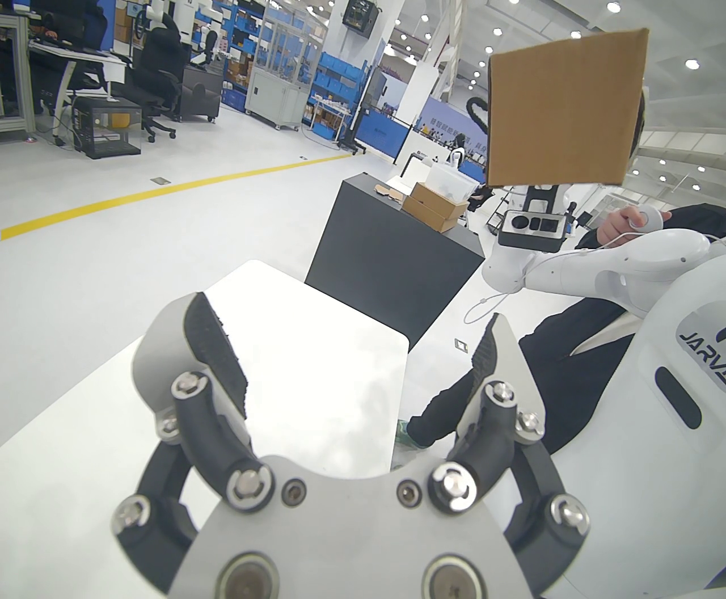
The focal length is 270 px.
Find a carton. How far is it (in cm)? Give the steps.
Pixel: (568, 109)
Edge pixels: (567, 39), (569, 182)
Span in pixels = sqrt((569 - 567)^2 + (182 - 39)^2) = 143 px
Actual span: about 7.8 cm
Depth = focal length * actual span / span in pixels = 270 * 7.8 / 143 = 14.7 cm
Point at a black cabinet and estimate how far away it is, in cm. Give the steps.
Pixel: (391, 249)
Edge pixels: (328, 218), (452, 299)
Span in pixels = sqrt((452 - 328)^2 + (299 - 218)^2) = 148 px
Actual span: about 71.4 cm
Depth = focal length * actual span / span in pixels = 270 * 71.4 / 148 = 130.3 cm
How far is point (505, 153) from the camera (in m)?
0.17
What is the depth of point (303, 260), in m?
2.22
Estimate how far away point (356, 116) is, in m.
5.82
